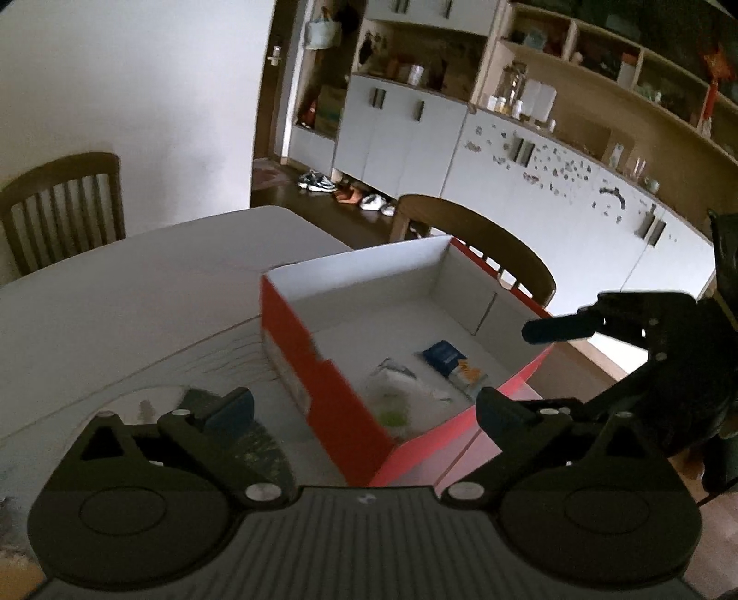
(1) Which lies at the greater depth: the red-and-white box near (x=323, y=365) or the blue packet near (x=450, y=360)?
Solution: The blue packet is deeper.
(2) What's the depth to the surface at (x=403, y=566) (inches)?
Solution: Its depth is about 1.6 in.
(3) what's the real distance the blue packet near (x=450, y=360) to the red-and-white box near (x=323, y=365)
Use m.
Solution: It comes to 0.208 m.
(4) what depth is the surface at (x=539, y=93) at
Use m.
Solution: Approximately 1.610 m.
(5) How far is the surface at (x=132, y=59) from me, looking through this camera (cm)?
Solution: The camera is 66.9 cm from the surface at (x=132, y=59).
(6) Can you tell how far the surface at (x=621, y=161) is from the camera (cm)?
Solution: Estimated at 140.9 cm.
